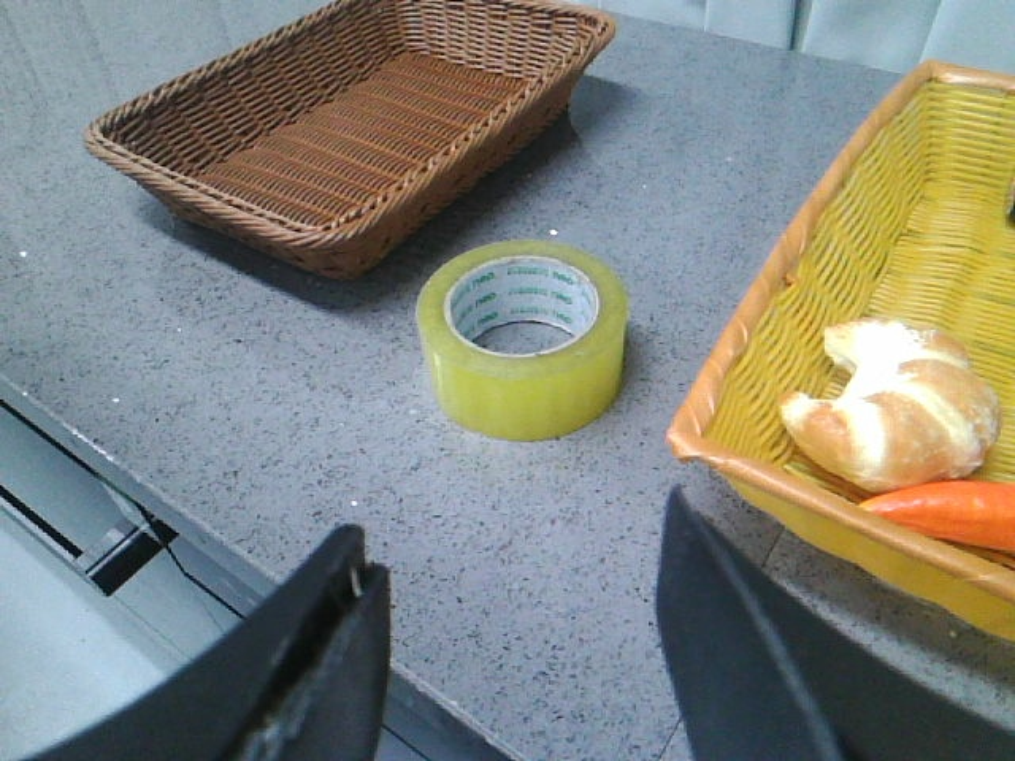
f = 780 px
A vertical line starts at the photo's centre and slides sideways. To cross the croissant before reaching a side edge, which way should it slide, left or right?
right
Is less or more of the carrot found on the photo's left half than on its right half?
less
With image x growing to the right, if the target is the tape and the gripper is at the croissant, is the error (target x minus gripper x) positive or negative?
negative
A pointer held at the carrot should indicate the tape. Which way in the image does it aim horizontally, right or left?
left
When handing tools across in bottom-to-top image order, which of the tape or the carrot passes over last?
the tape
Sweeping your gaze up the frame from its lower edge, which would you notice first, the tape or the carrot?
the carrot
